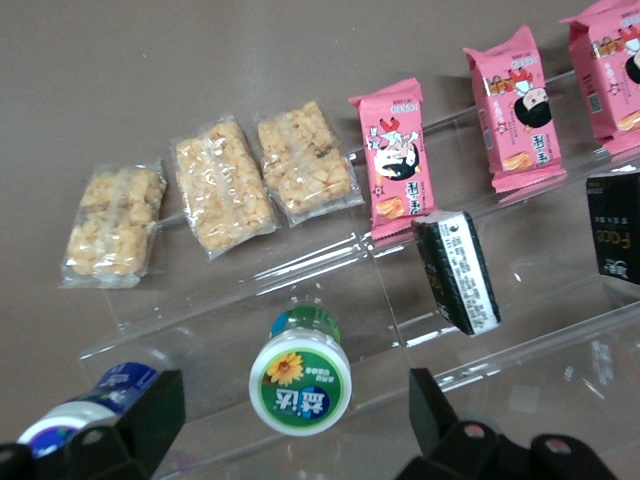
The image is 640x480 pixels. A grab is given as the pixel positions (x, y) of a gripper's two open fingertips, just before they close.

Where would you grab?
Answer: [[240, 360], [366, 375]]

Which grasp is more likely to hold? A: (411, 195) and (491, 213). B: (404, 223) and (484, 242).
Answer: B

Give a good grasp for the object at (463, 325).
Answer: [[415, 311], [485, 227]]

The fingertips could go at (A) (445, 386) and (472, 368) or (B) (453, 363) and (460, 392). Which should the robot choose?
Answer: B

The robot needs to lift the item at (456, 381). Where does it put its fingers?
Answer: [[464, 356], [473, 396]]

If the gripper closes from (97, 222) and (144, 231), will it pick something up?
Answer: No

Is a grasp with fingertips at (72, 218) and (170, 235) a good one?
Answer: Yes

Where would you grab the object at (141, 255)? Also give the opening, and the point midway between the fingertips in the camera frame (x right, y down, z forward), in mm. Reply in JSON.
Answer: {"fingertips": [[72, 219], [168, 245]], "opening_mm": 89, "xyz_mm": [-181, -7, 340]}

